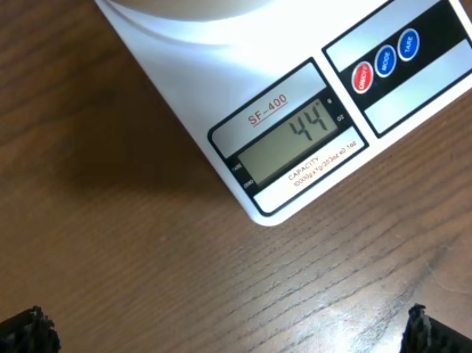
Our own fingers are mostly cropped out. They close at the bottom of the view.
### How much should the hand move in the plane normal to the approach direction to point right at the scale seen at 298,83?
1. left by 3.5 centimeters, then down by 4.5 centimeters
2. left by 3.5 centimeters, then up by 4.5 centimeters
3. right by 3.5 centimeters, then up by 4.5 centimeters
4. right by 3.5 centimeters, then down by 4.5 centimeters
3

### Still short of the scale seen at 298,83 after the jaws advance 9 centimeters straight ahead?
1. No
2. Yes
2

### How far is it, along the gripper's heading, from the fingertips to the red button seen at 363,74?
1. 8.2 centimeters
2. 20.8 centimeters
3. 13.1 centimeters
3

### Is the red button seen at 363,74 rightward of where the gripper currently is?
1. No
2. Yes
2

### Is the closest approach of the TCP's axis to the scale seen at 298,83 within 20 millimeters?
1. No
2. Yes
1

